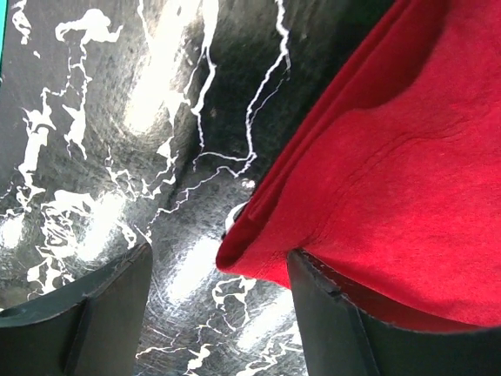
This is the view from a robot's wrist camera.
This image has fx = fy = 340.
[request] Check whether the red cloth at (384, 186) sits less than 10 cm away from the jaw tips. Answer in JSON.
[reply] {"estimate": true}
